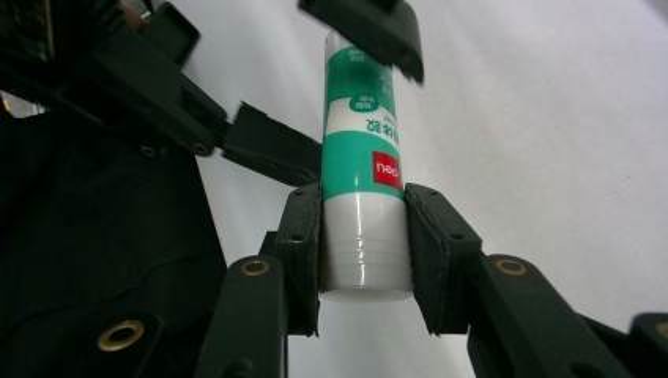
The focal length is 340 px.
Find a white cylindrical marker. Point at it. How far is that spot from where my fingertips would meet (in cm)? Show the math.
Where the fingertips would meet: pixel (360, 208), depth ~ 11.2 cm
White cylindrical marker: pixel (364, 266), depth ~ 7.1 cm
Forward = object depth - fingertip depth = 7.1 - 11.2 = -4.1 cm
Right of the fingertips ~ -0.2 cm
Down from the fingertips ~ 1.0 cm
Total distance = sqrt(forward**2 + right**2 + down**2) = sqrt((-4.1)**2 + (-0.2)**2 + 1.0**2) = 4.2 cm
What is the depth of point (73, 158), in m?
0.27
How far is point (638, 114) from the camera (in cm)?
16.3
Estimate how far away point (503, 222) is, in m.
0.17
